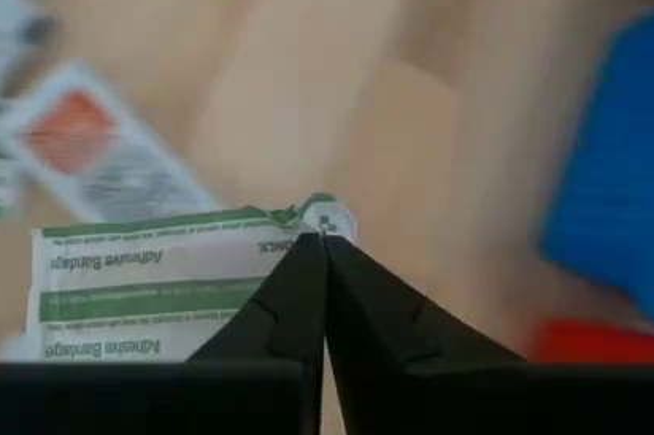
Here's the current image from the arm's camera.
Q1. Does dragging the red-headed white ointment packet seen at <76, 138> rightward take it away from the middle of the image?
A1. no

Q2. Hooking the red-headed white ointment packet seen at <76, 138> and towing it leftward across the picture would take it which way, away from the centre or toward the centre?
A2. away from the centre

